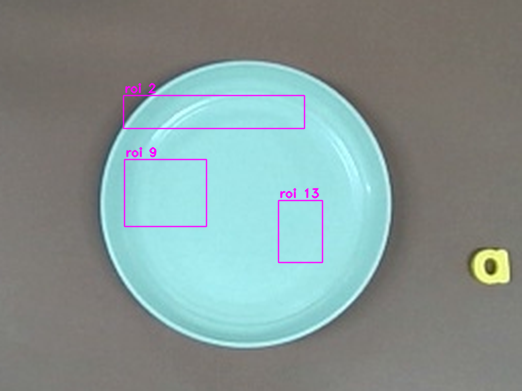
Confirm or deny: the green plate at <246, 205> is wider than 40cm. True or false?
False
